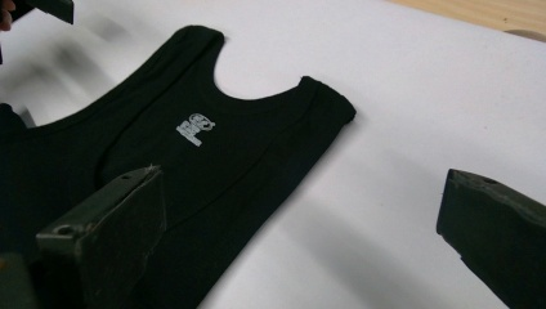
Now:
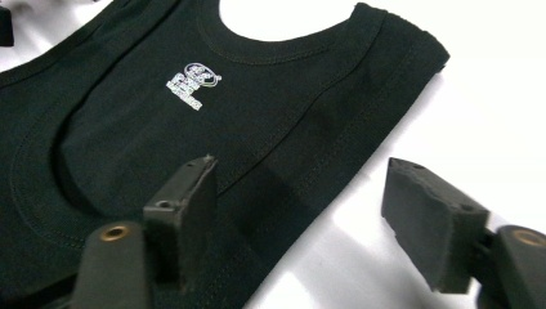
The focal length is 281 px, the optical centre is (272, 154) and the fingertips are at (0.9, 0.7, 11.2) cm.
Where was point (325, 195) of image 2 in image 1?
[272, 205]
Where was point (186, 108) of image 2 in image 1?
[190, 145]
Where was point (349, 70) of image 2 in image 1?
[296, 119]
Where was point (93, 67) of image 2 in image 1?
[123, 116]
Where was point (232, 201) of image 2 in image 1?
[211, 214]
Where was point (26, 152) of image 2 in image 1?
[77, 178]
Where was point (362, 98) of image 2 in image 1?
[303, 138]
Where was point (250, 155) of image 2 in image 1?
[233, 175]
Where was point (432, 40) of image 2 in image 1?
[345, 101]
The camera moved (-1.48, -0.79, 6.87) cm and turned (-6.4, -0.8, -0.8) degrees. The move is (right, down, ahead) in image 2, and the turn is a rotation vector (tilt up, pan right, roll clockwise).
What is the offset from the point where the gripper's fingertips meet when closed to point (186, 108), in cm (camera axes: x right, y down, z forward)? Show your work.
Same point in image 1: (190, 145)
Lens distortion: small
With the camera's turn undone = (190, 145) rotated by (6.4, 0.8, 0.8) degrees = (194, 112)
Parallax in x = 194 - 186 = 8 px, too small to triangulate
Estimated depth ≈ 14.5 cm
Right of the camera = (x - centre x) × depth / focal length = (186 - 272) × 14.5 / 281 = -4.4 cm
Down from the camera = (y - centre y) × depth / focal length = (108 - 154) × 14.5 / 281 = -2.4 cm
Offset = (right, down, depth) - fingertips = (-4.4, -2.4, 14.5) - (0.9, 0.7, 11.2) = (-5.3, -3.1, 3.3) cm
Between the fingers? no
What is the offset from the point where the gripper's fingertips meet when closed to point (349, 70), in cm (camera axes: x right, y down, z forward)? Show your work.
Same point in image 1: (296, 119)
Lens distortion: small
With the camera's turn undone = (296, 119) rotated by (6.4, 0.8, 0.8) degrees = (301, 87)
Parallax in x = 301 - 349 = -48 px
Pixels from centre = 301 - 272 = 29 px
Depth = (focal length × move right - pixels from centre × move ahead) / parallax = (281 × (-1.48) - 29 × 6.87) / (-48) = (-415.88 - 199.23) / (-48) = -615.11 / (-48) = 12.8 cm
Right of the camera = (x - centre x) × depth / focal length = (349 - 272) × 12.8 / 281 = 3.5 cm
Down from the camera = (y - centre y) × depth / focal length = (70 - 154) × 12.8 / 281 = -3.8 cm
Offset = (right, down, depth) - fingertips = (3.5, -3.8, 12.8) - (0.9, 0.7, 11.2) = (2.6, -4.5, 1.6) cm
Between the fingers? no
